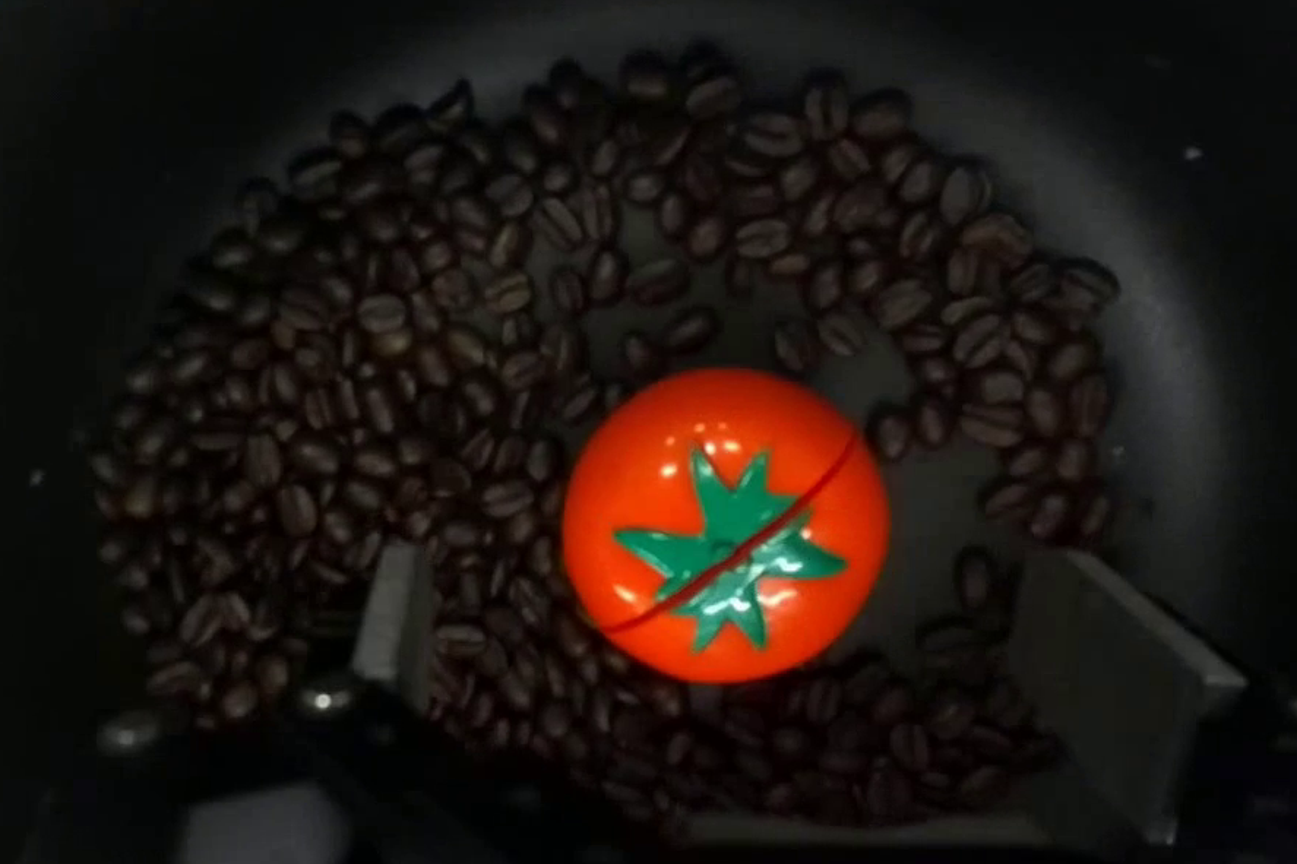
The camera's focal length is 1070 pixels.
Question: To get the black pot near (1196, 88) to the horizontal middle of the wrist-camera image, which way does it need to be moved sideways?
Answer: left

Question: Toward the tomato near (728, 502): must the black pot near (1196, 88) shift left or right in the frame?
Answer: left

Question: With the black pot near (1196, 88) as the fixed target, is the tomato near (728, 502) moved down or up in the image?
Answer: up

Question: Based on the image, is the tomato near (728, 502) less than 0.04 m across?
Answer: no

